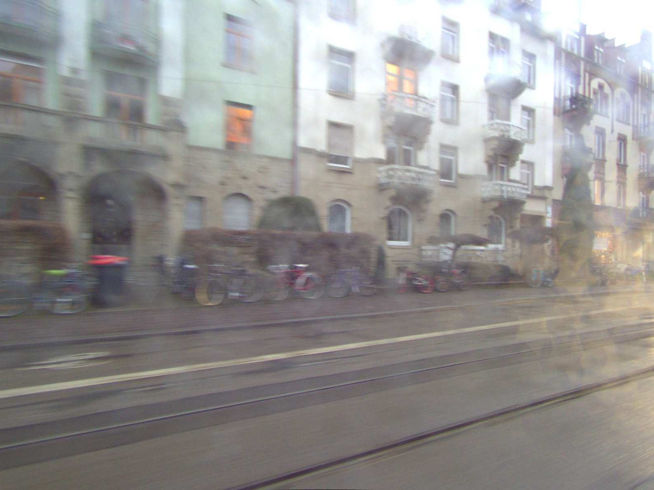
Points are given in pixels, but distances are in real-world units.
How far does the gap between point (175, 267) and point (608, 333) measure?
10.9 m

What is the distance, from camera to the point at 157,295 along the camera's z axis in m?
11.0

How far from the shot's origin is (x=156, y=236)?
14825mm

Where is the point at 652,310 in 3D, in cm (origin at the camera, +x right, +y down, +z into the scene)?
(859, 166, 1063)

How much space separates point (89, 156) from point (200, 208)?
183 inches

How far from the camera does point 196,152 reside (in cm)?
1601

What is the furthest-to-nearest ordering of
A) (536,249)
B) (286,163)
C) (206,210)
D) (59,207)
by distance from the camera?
(536,249)
(286,163)
(206,210)
(59,207)

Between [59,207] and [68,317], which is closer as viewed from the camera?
[68,317]

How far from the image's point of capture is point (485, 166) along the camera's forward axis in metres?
24.4

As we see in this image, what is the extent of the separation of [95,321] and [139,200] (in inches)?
299

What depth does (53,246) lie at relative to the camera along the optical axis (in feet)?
28.5

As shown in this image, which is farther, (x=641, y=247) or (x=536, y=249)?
(x=641, y=247)

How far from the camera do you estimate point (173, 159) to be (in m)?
13.7

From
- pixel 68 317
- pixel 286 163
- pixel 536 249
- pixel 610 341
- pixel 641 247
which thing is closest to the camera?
pixel 610 341

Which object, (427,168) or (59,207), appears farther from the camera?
(427,168)

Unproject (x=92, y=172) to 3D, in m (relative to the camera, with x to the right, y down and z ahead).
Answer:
(-7.27, -2.17, 12.46)

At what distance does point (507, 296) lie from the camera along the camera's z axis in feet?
41.7

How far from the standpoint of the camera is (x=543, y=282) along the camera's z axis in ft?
58.0

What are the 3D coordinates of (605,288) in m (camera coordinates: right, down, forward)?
(11.49, 1.73, 16.63)

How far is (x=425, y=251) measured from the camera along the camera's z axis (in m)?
21.3

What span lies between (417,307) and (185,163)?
10.6 metres

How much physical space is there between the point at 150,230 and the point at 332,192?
8.43m

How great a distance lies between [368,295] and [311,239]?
7.91 feet
